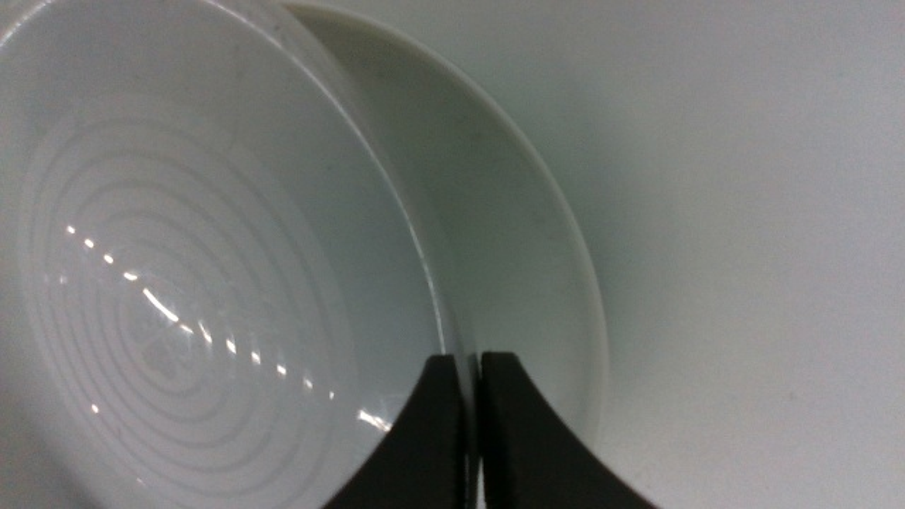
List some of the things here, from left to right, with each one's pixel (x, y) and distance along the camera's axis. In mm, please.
1. white plate: [215, 290]; 191 mm
2. white plate: [509, 258]; 174 mm

